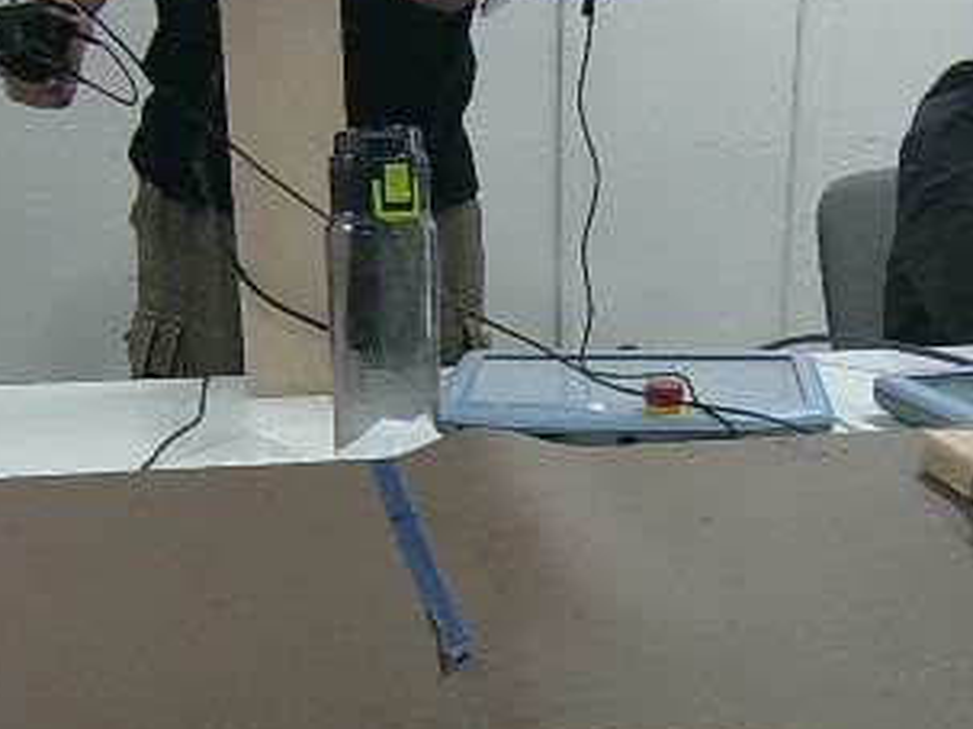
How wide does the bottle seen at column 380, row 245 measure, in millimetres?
67 millimetres

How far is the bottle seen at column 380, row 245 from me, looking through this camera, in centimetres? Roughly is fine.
90 centimetres

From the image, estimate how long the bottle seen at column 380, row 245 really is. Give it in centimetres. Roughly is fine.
17 centimetres

